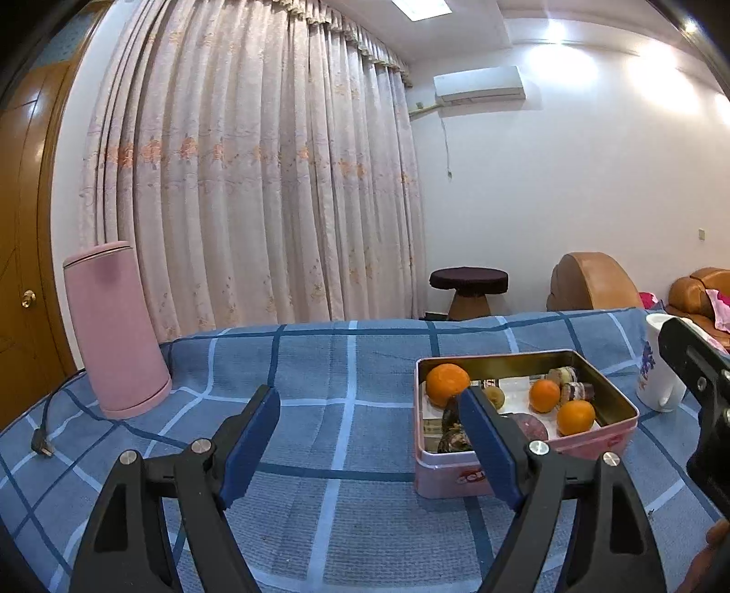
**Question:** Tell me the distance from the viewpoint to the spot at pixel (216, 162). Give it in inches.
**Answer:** 36.0

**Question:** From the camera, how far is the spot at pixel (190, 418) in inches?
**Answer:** 10.8

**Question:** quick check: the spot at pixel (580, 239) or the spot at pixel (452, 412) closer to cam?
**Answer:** spot at pixel (452, 412)

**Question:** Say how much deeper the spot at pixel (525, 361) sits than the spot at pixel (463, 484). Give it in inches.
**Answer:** 4.9

